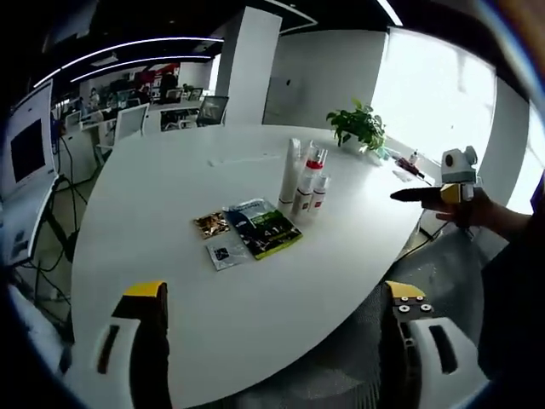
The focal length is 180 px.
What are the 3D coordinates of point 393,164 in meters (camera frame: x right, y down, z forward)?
(0.936, -0.320, 1.177)

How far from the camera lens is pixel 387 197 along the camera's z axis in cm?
62.7

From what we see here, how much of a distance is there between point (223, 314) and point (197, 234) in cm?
17.0

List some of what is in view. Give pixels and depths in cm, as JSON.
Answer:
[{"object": "dark green-and-blue packet", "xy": [262, 227], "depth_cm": 37.5}, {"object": "small gold packet", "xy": [210, 224], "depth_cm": 35.8}, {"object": "green potted plant", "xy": [358, 126], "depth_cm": 92.1}]

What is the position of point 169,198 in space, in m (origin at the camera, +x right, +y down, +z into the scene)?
(-0.270, -0.014, 0.399)

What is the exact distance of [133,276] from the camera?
21.8 centimetres

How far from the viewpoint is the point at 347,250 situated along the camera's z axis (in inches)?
14.20

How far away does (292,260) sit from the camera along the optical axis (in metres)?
0.32

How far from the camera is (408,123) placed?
1710mm

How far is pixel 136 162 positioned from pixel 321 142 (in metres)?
1.04

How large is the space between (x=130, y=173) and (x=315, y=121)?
2.98m

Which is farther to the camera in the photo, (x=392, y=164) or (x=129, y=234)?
(x=392, y=164)

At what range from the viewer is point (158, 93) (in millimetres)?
2928

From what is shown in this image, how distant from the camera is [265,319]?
0.731ft

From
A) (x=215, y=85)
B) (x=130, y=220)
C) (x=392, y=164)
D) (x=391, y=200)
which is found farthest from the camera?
(x=215, y=85)

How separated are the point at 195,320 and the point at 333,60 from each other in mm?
3401

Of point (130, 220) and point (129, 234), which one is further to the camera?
point (130, 220)

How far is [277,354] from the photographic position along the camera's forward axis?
0.18 m
